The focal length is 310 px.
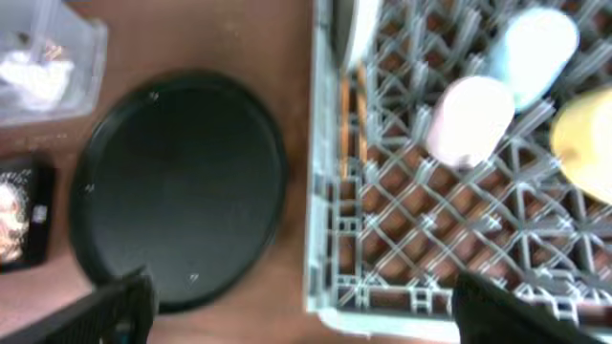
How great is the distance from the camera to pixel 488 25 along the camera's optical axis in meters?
0.392

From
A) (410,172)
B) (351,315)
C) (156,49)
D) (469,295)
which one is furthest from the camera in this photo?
(156,49)

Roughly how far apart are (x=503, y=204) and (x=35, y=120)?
0.772 meters

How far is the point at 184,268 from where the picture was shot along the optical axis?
0.427 metres

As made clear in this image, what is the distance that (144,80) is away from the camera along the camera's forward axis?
53.2 cm

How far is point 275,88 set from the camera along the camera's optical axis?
18.27 inches

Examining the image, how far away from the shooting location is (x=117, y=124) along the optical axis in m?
0.516

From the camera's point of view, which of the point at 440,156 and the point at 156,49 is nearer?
the point at 440,156

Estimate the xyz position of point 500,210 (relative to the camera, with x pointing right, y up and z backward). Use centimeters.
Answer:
(21.8, -4.4, -34.1)

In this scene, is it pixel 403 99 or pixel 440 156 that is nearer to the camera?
pixel 440 156

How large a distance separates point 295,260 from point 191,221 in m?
0.161

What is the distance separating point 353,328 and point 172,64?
19.16 inches

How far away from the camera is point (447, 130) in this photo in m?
0.298

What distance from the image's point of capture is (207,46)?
1.694 ft

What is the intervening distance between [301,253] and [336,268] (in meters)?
0.051

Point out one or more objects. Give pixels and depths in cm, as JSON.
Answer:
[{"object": "yellow bowl", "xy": [588, 134], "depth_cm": 27.1}, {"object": "small blue cup", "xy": [534, 47], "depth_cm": 27.7}, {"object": "small pink cup", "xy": [470, 120], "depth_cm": 27.7}]

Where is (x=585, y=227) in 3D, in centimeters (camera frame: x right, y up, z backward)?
(29.0, -5.9, -31.6)

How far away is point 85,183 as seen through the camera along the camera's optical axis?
1.644 ft
